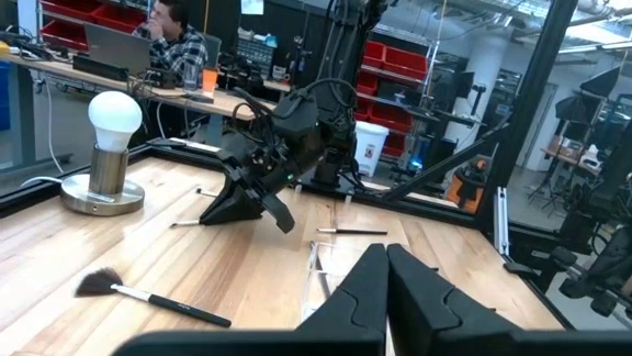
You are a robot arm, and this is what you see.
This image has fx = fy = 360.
Shifting the gripper to the camera's left: is that moving closer to the handle @ <159, 301>? yes
As a diptych made by cutting this image in two, which panel omits the makeup brush @ <101, 284>, left or right? right
Which direction of camera yaw, left or right, would bring the makeup brush @ <101, 284> closer to the middle of the image? left
